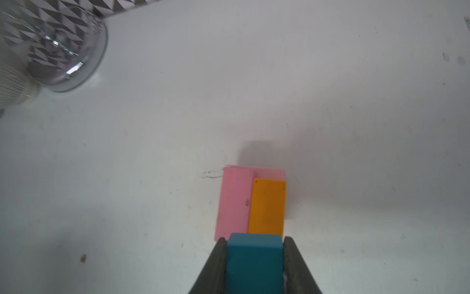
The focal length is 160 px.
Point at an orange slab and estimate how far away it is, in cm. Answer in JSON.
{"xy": [267, 206], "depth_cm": 13.4}
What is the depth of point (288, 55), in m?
0.206
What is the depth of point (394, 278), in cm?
14.1
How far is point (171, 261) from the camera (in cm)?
18.5
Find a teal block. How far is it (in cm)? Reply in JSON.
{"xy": [253, 262], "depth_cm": 8.3}
